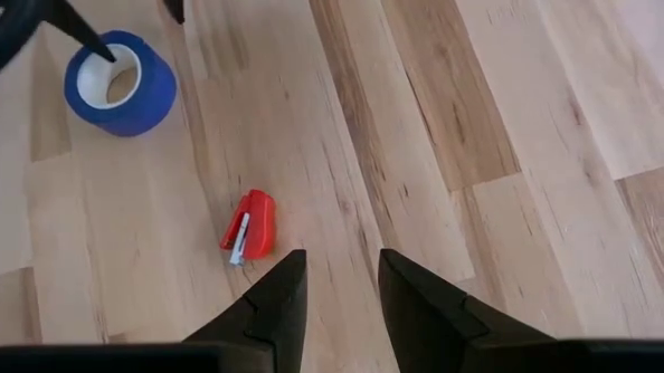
Operator: Would rotating the camera to the left push the blue tape roll further from the centre of view?
[1] yes
[2] no
Robot: 2
Operator: If a pan meant to centre the blue tape roll went the right way but far too far, which edge of the view would the blue tape roll drift toward, left or right?
[1] right
[2] left
Robot: 1
